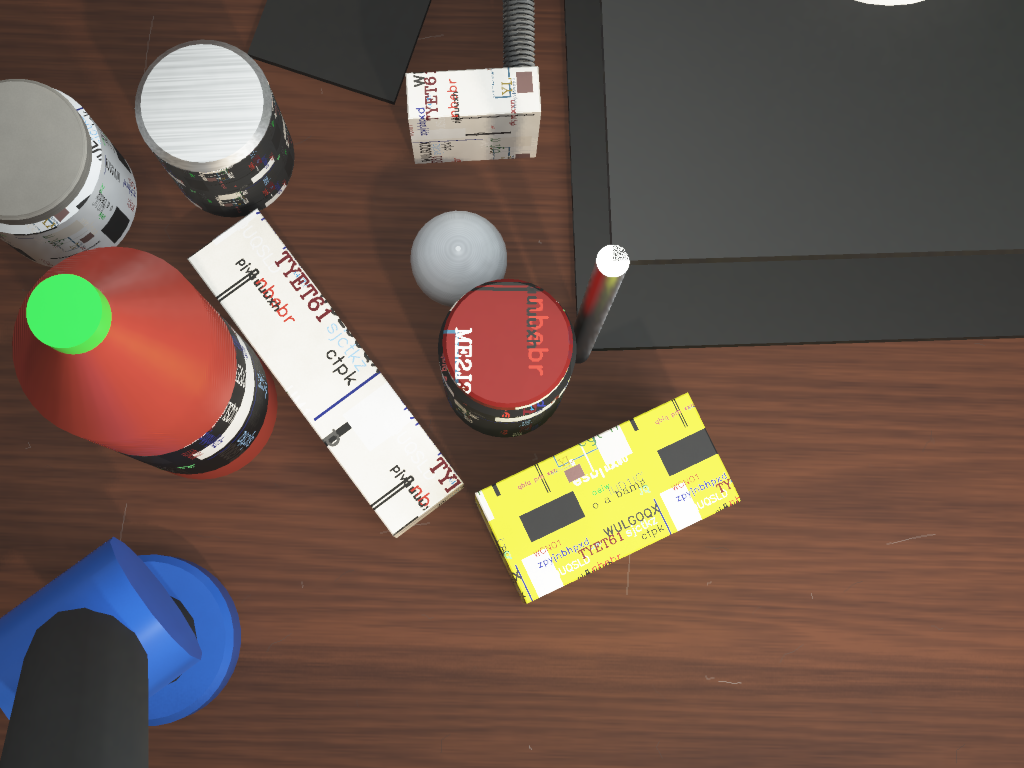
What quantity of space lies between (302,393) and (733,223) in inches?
12.18

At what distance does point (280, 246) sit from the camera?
0.90m

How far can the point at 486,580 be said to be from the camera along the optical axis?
916 millimetres

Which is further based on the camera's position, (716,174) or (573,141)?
(573,141)

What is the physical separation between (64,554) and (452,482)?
0.769ft

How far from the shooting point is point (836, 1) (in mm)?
701

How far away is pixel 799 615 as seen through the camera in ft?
3.01

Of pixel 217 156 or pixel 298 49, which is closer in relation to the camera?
pixel 217 156

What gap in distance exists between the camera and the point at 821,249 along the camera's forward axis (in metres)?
0.69

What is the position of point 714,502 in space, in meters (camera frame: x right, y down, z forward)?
(0.109, 0.064, 0.840)

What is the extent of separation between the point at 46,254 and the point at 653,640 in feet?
1.37

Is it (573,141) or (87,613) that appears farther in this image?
(573,141)

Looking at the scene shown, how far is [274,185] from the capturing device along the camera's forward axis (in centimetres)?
91.7

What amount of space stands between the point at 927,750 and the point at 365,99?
513 millimetres

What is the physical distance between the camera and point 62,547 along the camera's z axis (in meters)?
0.91

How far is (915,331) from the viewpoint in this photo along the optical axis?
3.054ft

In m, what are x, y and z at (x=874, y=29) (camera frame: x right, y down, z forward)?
(0.163, -0.159, 0.699)

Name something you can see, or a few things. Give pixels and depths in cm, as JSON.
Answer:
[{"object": "box", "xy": [474, 114], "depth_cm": 86.0}, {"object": "bottle", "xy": [142, 365], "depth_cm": 66.3}]
